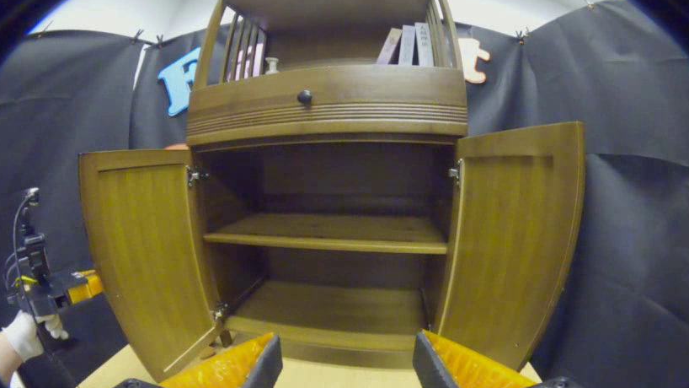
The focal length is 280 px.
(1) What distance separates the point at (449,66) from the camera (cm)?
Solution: 50.4 centimetres
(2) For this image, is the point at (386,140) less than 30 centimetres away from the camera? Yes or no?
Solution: no
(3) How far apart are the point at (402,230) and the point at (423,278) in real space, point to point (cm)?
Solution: 33.4 centimetres
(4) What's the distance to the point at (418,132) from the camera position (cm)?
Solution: 44.2 centimetres
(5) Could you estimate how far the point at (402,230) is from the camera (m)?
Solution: 0.588 metres
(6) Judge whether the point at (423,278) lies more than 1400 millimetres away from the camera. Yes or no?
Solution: no
